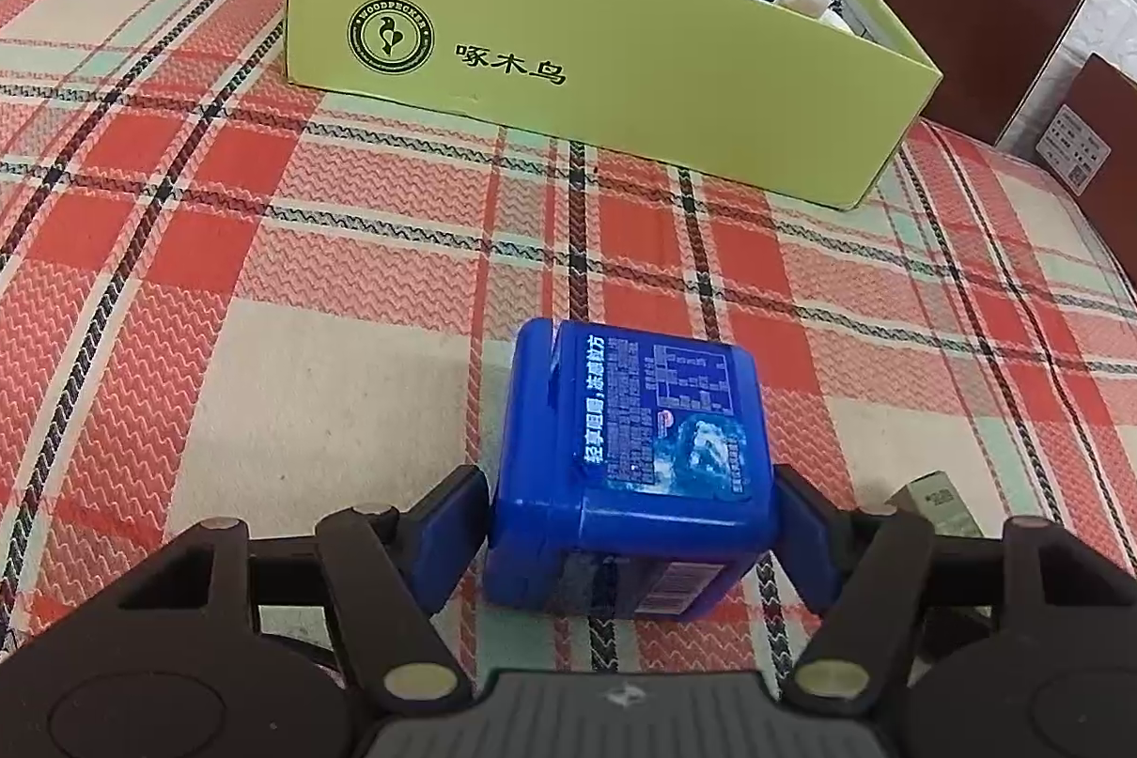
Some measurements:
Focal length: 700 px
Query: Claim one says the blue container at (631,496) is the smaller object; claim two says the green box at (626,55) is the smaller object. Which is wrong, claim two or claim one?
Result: Claim two
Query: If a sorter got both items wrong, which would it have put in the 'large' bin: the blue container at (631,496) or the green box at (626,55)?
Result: The blue container
